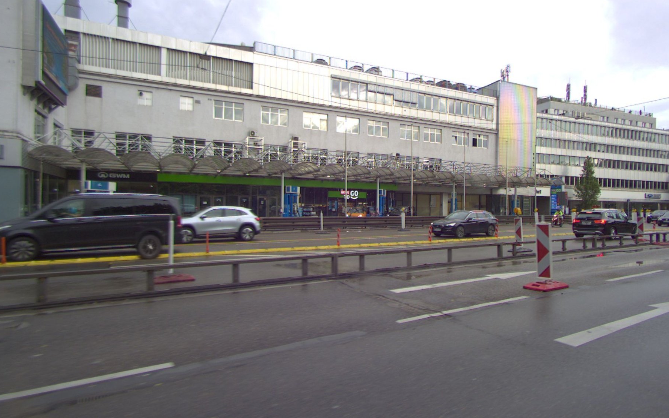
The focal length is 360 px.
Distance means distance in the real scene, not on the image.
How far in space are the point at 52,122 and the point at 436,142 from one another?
40.2 meters

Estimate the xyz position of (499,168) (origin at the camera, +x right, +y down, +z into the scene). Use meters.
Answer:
(20.04, -4.71, 44.17)

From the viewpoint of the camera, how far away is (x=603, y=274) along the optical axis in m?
8.29

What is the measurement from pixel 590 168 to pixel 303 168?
200 feet

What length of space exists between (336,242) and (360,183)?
2846 centimetres

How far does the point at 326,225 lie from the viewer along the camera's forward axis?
2635cm

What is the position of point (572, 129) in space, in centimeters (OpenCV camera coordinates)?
(4687, -1513, 7122)

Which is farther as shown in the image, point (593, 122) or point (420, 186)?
point (593, 122)

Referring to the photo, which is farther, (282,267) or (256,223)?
(256,223)

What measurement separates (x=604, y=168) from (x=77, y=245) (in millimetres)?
83129

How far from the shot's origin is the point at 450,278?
777 centimetres

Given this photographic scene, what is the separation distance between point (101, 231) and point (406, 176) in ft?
99.0

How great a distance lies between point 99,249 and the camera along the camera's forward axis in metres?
12.1

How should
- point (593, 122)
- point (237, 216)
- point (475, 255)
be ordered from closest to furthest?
point (475, 255)
point (237, 216)
point (593, 122)

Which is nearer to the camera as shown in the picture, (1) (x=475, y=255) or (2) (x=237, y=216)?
(1) (x=475, y=255)

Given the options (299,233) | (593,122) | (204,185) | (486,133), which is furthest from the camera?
(593,122)

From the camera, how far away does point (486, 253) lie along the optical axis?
12183 mm

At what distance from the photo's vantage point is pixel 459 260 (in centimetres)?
1033

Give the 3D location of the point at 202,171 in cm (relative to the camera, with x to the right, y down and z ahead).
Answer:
(-1298, -354, 3600)

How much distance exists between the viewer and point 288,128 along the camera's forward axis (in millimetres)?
39539

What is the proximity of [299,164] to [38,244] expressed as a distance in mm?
23463

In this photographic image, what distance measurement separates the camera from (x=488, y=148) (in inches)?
2043

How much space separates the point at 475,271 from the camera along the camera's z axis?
8678mm
